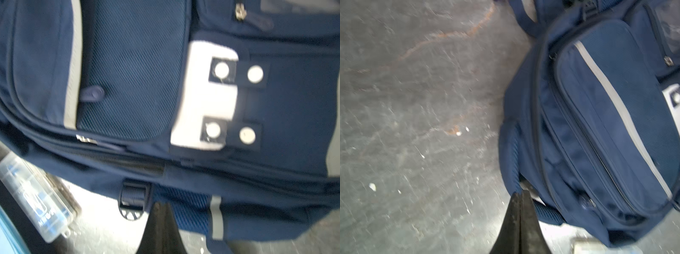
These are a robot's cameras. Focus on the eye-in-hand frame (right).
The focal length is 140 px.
### Who's farther from the camera here, the bag at pixel (604, 131) or pixel (677, 54)?
Pixel (677, 54).

### Of the two, pixel (570, 151) and pixel (400, 12), which one is farther back?
Pixel (400, 12).

### distance camera pixel (647, 237)
(Unit: cm)
Around 26.5 cm.

### What's the length of the vector from pixel (570, 151) to the bag at pixel (604, 131) in cm?
Around 4.8 cm.

### Could you tell me how far apart pixel (658, 176) and pixel (399, 94) really are in cm?
Around 40.0 cm.

### please estimate depth for pixel (399, 94)
(Unit: cm)
Around 23.1 cm.

### In the actual world, pixel (647, 237) is how far from pixel (677, 54) in cm?
Around 32.5 cm.

